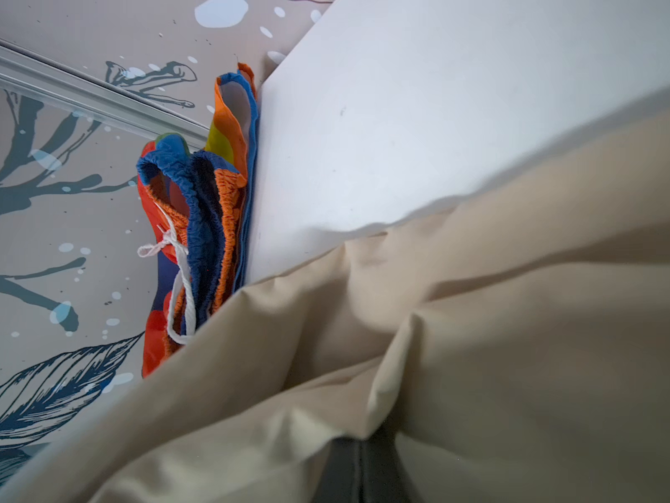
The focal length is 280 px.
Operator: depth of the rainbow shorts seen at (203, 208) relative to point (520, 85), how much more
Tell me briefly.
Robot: 16.1 cm, approximately.
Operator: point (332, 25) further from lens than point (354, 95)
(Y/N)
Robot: Y
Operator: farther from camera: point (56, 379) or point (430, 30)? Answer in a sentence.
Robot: The more distant is point (56, 379).
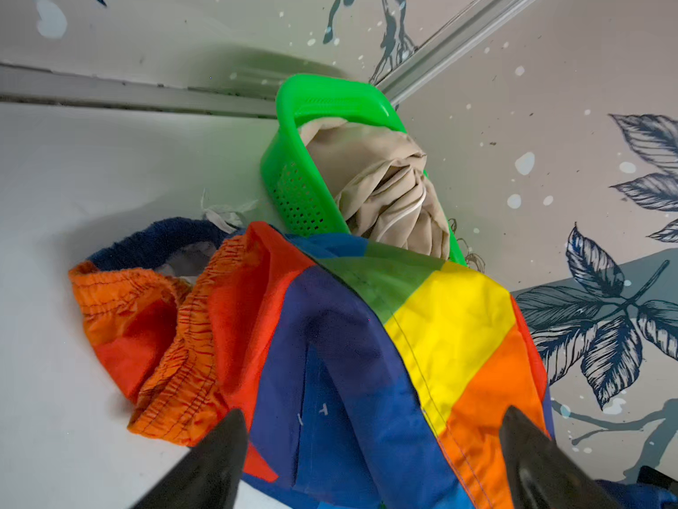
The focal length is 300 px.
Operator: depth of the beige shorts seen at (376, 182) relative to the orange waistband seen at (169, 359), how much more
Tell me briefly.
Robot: 10.1 cm, approximately.
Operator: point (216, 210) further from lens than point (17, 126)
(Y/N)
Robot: Y
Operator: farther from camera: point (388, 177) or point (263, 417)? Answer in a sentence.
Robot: The more distant is point (388, 177).
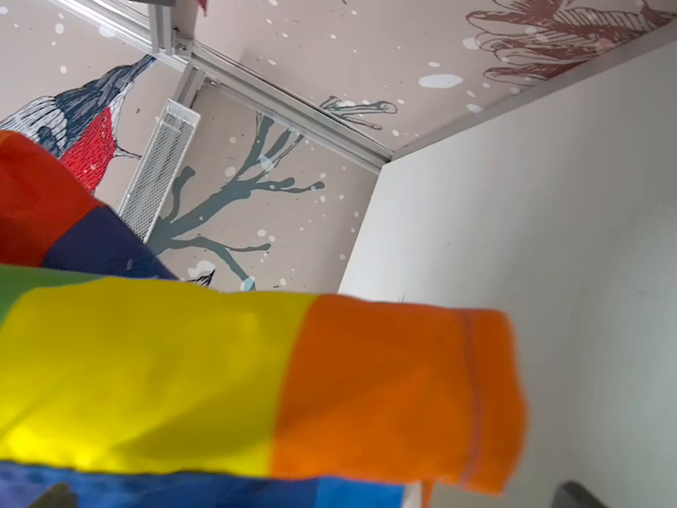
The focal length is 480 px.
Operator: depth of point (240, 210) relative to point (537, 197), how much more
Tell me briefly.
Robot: 39.0 cm, approximately.
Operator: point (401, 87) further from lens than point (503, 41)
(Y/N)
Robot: Y
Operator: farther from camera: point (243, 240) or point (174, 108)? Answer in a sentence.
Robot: The more distant is point (243, 240).
